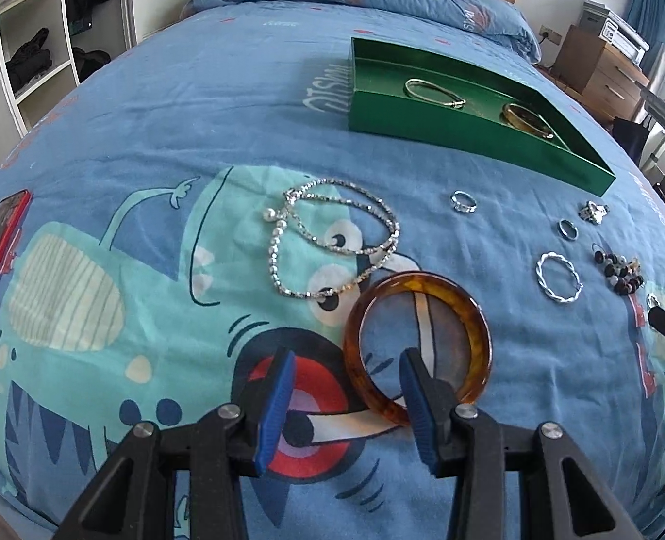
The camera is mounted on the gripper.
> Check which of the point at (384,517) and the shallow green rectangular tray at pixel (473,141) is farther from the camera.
shallow green rectangular tray at pixel (473,141)
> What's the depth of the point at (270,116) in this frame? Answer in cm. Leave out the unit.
22.0
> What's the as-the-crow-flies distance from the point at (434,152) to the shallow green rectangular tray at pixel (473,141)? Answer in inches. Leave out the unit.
1.5
